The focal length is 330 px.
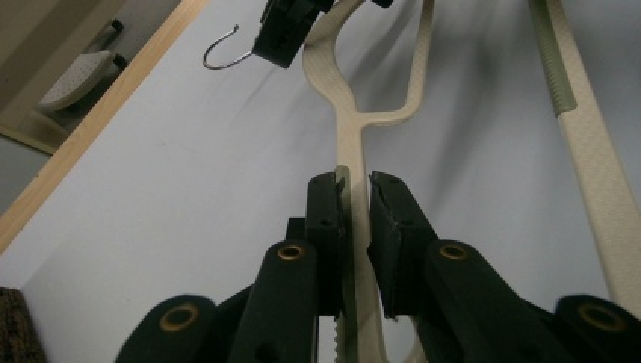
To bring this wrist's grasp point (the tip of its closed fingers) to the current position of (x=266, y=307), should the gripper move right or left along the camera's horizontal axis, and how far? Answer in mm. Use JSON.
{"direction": "left", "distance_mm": 19}

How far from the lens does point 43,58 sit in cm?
109.4

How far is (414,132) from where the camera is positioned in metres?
0.202

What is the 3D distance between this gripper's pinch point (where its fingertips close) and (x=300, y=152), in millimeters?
123

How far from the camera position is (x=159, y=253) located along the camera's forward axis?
0.245 metres

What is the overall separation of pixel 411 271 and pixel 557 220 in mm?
121

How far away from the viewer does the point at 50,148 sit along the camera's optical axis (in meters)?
1.193

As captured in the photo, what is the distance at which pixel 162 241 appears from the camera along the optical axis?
248 mm

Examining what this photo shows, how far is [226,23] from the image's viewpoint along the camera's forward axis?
332 mm

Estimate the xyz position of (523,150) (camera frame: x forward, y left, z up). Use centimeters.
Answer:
(17.3, -10.8, 1.7)

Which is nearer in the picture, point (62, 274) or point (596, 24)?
point (596, 24)

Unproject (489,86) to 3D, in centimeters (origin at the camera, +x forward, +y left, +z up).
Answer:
(19.5, -10.0, 5.7)

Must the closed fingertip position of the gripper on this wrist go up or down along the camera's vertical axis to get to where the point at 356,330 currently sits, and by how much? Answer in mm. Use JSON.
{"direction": "down", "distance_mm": 29}

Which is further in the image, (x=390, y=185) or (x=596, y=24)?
(x=596, y=24)

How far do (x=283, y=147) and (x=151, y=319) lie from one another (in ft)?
0.623

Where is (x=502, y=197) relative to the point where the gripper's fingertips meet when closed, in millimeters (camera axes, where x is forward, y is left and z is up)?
(55, -84, -1)

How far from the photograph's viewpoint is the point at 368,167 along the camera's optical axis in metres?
0.207

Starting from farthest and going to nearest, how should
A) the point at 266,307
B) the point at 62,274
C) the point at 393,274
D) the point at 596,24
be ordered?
the point at 62,274, the point at 596,24, the point at 393,274, the point at 266,307

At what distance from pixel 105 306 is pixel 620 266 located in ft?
0.972

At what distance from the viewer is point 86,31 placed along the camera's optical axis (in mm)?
1143

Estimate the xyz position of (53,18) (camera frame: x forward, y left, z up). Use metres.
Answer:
(1.068, 0.876, 0.533)

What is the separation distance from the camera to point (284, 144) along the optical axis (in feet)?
0.784

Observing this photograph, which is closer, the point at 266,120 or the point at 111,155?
the point at 266,120

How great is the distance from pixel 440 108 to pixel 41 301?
1.141 ft

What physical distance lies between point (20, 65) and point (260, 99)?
1260 mm

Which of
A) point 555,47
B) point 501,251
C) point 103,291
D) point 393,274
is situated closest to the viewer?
point 393,274

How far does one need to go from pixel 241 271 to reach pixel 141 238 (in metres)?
0.103
